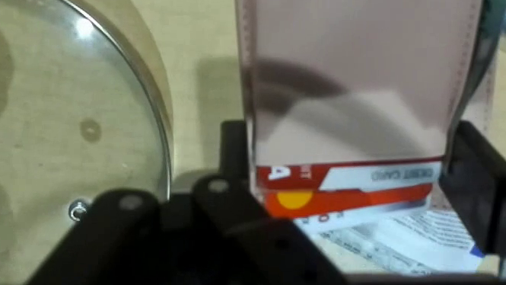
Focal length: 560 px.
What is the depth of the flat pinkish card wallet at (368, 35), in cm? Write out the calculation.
Physical span ≈ 7.0 cm
Edge pixels: (238, 40), (500, 31)
Span in the image = √((500 − 238)² + (40 − 31)²) = 262 px
Depth = focal length × physical span ÷ span in the image = 560 × 7.0 ÷ 262 = 15.0 cm
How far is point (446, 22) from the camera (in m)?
0.145
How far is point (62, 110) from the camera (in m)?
0.303
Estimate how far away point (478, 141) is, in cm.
14.9
